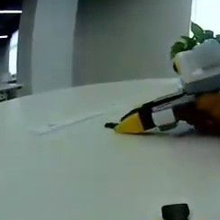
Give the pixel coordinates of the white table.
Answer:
[13, 196]

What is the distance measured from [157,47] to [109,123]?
263.8 centimetres

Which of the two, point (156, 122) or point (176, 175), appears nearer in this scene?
point (176, 175)

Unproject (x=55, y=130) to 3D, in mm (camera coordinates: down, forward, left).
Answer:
(33, 337, 101)

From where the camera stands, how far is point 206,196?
0.440 ft

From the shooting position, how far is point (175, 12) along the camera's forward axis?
7.971 ft

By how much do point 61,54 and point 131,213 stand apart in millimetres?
3386

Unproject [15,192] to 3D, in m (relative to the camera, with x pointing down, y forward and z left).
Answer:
(0.073, 0.162, 0.100)

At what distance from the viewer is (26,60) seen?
2.947 meters

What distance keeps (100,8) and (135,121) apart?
376.4 centimetres

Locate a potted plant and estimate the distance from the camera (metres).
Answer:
[196, 30], 0.925 metres

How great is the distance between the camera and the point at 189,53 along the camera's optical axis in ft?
0.789

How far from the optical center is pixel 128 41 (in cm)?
305.6

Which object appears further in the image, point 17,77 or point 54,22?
point 17,77

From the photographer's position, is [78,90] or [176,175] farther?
[78,90]

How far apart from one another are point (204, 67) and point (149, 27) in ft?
9.255

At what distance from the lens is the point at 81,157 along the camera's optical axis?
0.751ft

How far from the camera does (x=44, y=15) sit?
277.7 cm

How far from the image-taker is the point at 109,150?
0.241m
